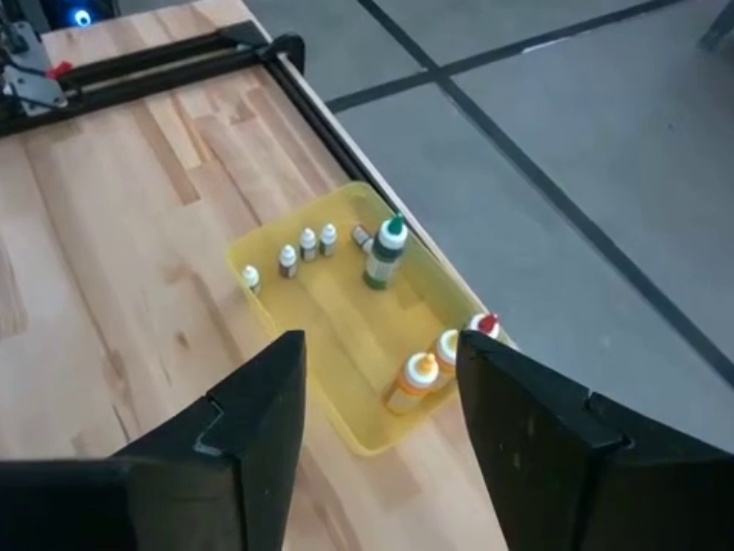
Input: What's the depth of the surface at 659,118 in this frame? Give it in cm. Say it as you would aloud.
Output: two hundred twenty-six centimetres
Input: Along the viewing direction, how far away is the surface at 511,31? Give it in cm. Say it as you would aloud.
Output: two hundred forty-six centimetres
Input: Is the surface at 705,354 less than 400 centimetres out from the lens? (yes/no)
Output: yes
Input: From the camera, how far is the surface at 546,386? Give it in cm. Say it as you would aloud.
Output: eight centimetres
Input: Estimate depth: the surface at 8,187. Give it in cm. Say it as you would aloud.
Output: fifty-seven centimetres
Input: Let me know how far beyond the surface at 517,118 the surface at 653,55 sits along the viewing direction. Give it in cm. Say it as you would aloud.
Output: thirty-nine centimetres
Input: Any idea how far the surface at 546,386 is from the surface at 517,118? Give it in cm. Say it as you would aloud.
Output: two hundred twenty-four centimetres
